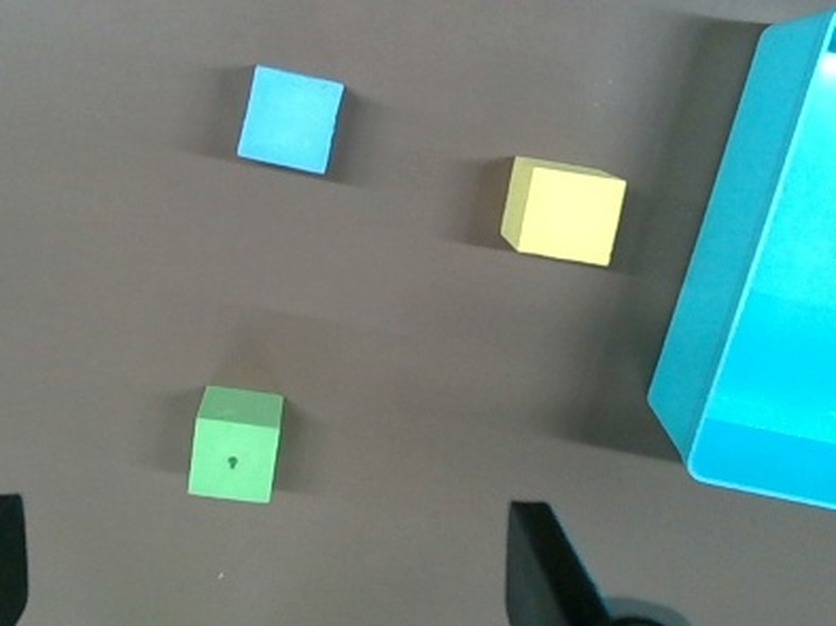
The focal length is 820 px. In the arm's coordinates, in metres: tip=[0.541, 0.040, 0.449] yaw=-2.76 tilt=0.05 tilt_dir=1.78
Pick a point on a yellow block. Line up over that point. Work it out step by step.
Yellow block: at (565, 206)
Going straight down, the gripper lands at: (312, 196)
Offset right in the image ≈ 0.171 m
Offset up in the image ≈ 0.000 m
Image right, in the arm's axes = (cos(yaw), sin(yaw)) = (cos(-2.76), sin(-2.76)) = (-0.928, -0.372)
Image up, in the arm's axes = (-sin(yaw), cos(yaw)) = (0.372, -0.928)
Move = offset right × image right + offset up × image up = 0.171 × (-0.928, -0.372) + 0.000 × (0.372, -0.928) = (-0.159, -0.064) m
Goal = tip + move = (0.541, 0.040) + (-0.159, -0.064) = (0.382, -0.024) m
Length of the move = √((-0.159)² + (-0.064)²) = 0.171 m
Lined up before moving (within 0.02 m)? 0.171 ≥ 0.02, so no
